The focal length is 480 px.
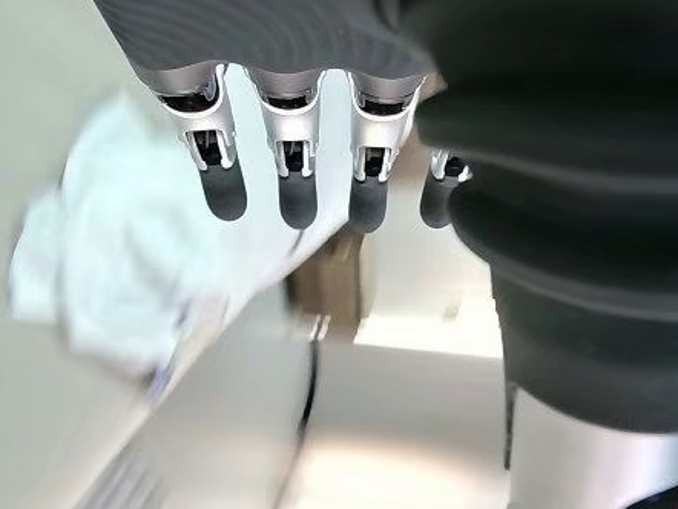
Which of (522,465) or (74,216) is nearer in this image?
(522,465)

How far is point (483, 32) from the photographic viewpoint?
57mm

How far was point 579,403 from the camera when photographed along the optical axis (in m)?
0.07

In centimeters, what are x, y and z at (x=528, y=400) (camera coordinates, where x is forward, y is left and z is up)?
(8.2, -3.3, -2.6)

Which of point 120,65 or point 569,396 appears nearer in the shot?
point 569,396

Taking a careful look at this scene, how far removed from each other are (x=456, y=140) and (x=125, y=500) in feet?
4.22

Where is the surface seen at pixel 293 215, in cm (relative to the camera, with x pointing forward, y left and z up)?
(16.2, 1.5, 1.3)

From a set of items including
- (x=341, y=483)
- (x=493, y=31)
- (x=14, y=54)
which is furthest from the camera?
(x=341, y=483)

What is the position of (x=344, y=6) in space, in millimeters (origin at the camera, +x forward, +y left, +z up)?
(69, -1, 32)

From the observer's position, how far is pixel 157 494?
3.916ft

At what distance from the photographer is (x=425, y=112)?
0.07m

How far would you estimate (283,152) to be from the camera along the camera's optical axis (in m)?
0.15

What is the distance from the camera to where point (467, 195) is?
75 mm

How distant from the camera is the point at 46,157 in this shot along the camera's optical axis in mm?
353

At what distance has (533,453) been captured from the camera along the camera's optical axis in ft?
0.29

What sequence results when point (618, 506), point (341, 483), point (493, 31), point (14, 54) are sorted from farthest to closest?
1. point (341, 483)
2. point (14, 54)
3. point (618, 506)
4. point (493, 31)

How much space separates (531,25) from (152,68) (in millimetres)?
67

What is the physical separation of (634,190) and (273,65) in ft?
0.19

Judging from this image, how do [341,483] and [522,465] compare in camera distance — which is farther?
[341,483]

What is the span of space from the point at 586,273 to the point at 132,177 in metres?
0.41

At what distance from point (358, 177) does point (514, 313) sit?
3.36 inches

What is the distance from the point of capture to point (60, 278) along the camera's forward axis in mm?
350

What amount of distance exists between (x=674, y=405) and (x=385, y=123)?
8.9 cm
